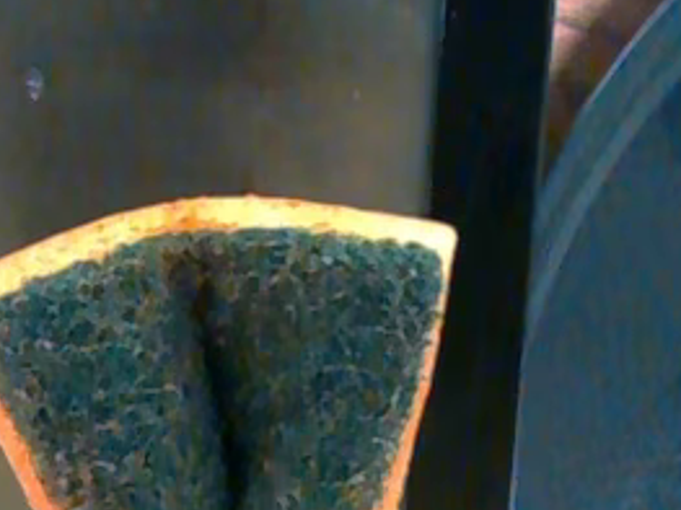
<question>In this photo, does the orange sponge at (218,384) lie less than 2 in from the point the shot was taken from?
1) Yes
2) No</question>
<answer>2)</answer>
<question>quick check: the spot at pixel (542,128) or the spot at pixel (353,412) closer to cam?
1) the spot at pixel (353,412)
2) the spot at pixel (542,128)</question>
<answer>1)</answer>
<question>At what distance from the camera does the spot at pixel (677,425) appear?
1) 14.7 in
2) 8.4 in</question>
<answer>2)</answer>
